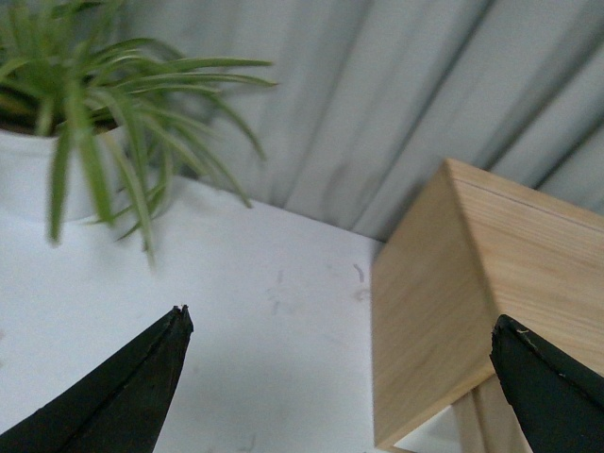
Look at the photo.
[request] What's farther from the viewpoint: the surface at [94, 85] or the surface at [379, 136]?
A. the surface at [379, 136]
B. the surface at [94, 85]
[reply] A
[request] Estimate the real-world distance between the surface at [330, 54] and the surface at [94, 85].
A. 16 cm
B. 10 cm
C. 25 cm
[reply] C
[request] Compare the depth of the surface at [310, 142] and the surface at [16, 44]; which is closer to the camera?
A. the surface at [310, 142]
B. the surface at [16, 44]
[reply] B
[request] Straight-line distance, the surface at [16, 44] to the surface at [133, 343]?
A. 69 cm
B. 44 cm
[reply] B
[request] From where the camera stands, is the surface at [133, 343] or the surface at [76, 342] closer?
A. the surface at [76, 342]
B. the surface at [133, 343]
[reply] B
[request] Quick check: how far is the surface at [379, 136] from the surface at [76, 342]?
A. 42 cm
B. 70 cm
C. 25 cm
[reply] A
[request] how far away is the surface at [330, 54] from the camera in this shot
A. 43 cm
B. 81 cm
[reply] A
